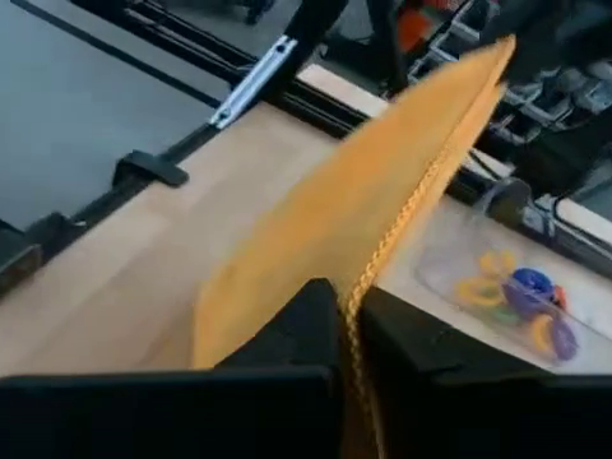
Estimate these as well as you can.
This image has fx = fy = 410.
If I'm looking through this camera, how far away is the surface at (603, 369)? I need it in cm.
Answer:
53.9
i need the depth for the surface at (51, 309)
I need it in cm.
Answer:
29.5
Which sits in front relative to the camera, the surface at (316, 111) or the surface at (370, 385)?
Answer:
surface at (370, 385)
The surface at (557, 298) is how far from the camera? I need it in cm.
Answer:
57.3
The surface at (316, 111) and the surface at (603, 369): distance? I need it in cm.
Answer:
50.4
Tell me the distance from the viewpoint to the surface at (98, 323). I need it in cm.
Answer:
30.3
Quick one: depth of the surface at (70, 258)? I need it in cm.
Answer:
32.2
